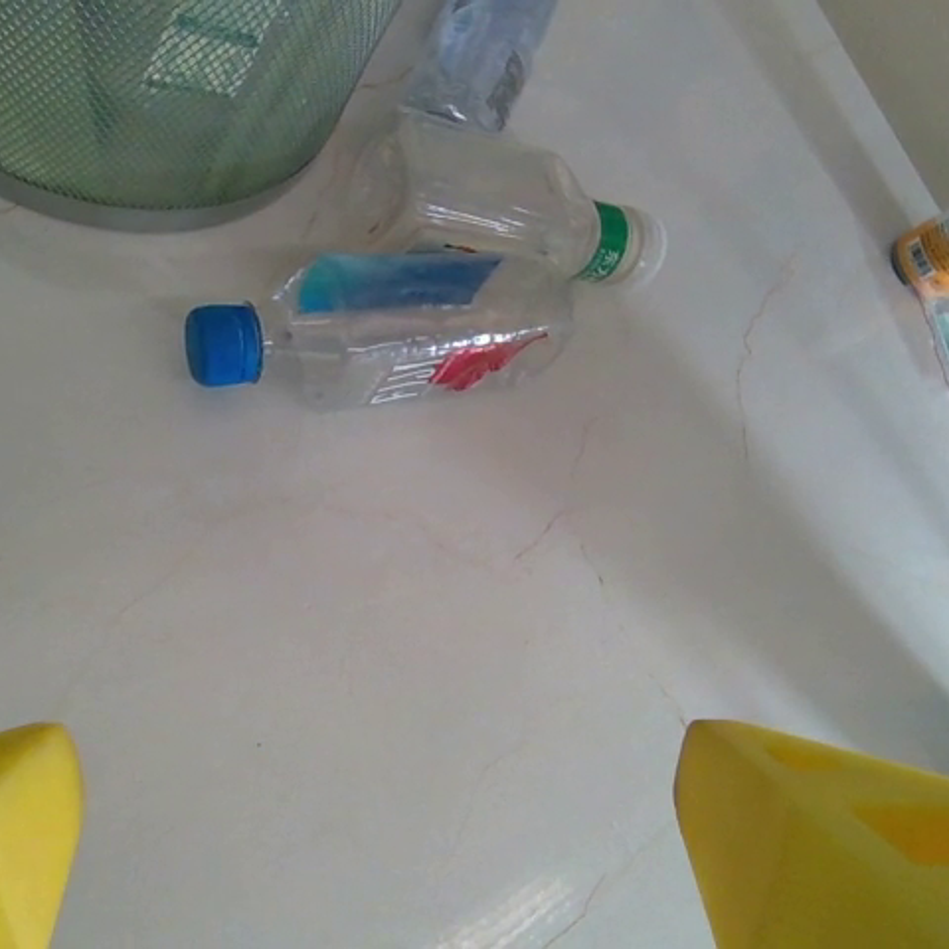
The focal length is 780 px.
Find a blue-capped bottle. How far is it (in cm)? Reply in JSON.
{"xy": [366, 327], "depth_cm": 29.3}
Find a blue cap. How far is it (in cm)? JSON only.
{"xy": [226, 331], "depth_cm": 28.2}
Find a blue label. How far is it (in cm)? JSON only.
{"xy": [345, 281], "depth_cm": 29.5}
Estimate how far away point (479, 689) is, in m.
0.32
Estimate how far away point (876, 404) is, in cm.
47.3
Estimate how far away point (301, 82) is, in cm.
27.5
